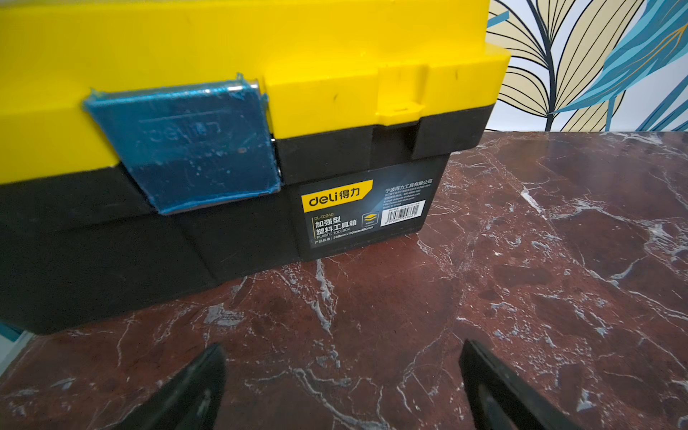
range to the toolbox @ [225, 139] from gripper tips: 102 millimetres.
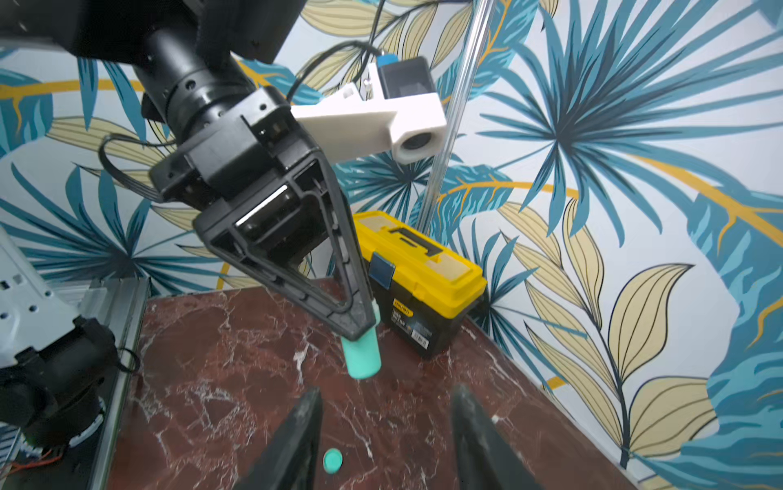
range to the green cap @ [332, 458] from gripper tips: 390 millimetres.
